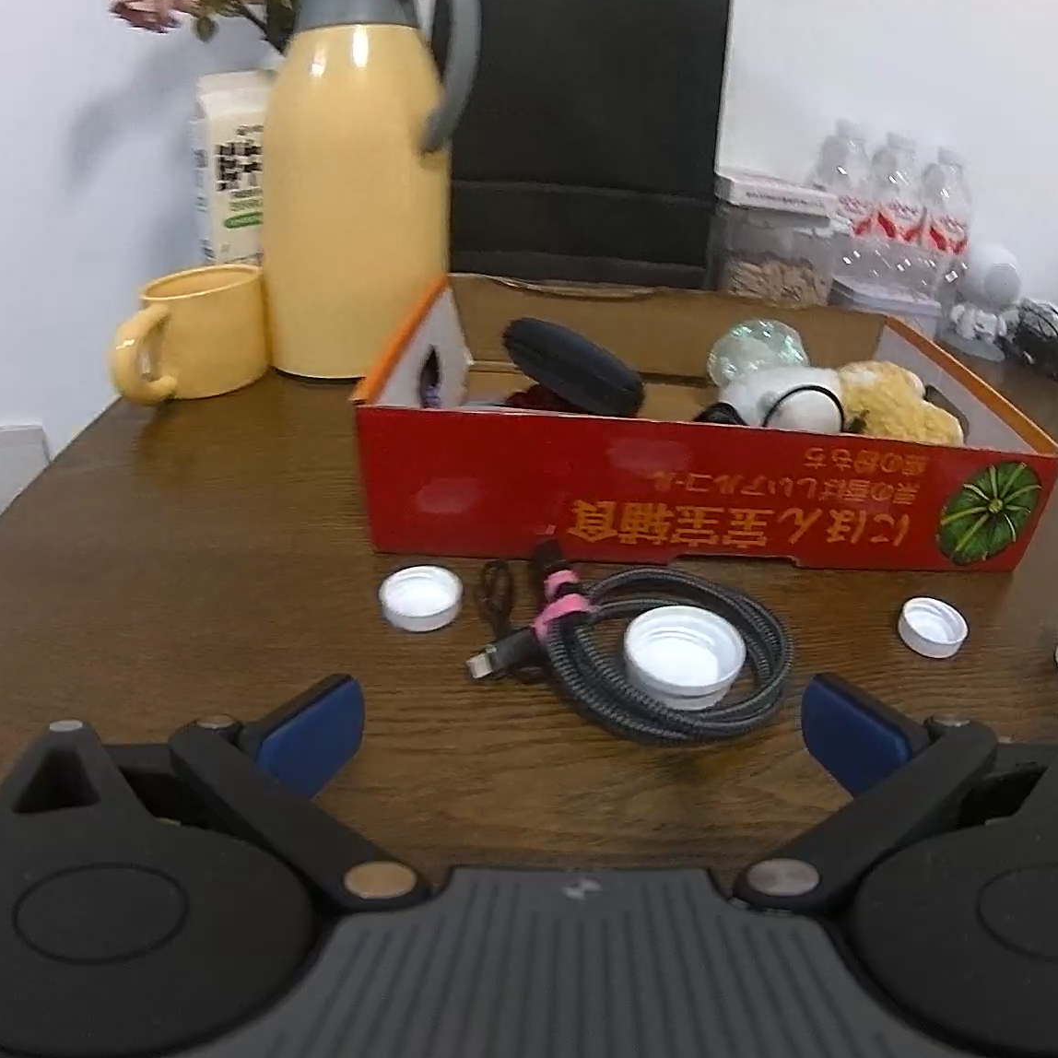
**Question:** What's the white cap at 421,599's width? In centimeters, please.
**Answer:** Around 3.2 cm.

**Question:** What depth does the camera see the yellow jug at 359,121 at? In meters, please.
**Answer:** Around 0.373 m.

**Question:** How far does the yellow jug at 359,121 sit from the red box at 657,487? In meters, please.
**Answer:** Around 0.310 m.

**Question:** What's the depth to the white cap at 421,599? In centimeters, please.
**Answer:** Around 25.7 cm.

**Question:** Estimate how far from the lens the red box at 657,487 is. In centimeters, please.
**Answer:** Around 27.6 cm.

